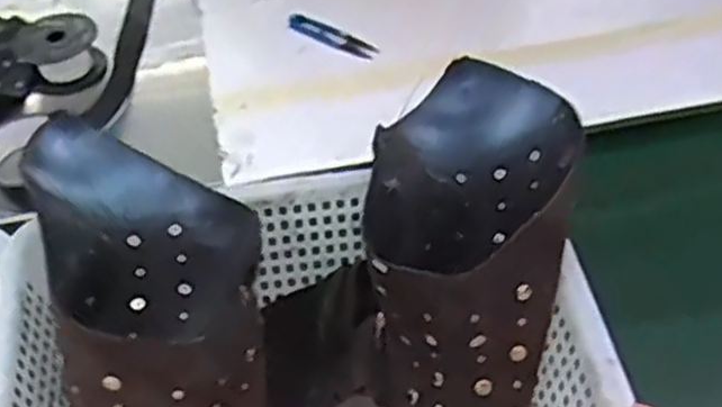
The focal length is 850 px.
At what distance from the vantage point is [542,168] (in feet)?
1.989

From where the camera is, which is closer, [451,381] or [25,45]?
[451,381]

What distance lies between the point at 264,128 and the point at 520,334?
347 mm

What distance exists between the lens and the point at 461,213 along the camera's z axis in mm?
614

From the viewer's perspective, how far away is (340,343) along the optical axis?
63.4 cm

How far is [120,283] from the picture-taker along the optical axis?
574 mm

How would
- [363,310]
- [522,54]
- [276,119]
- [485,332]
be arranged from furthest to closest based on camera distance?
[522,54] > [276,119] > [363,310] > [485,332]

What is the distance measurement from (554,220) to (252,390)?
8.88 inches

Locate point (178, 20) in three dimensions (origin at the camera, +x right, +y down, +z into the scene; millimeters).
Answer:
(-200, -199, 939)

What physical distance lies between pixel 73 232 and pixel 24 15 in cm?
50.5

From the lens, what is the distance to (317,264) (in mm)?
670

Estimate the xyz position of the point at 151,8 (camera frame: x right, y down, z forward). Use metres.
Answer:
(-0.233, -0.216, 0.951)

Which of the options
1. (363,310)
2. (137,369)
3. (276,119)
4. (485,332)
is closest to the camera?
(137,369)

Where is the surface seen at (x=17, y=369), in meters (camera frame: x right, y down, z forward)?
(-0.225, 0.108, 0.544)

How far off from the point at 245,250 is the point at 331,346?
10.5cm

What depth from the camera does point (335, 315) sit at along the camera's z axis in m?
0.635

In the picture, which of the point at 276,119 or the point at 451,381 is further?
the point at 276,119

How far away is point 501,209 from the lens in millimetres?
622

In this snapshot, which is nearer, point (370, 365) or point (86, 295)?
point (86, 295)

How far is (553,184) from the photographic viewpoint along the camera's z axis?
0.592 metres

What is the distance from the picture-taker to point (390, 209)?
0.574 m

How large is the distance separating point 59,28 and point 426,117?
16.71 inches

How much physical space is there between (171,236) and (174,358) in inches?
5.47
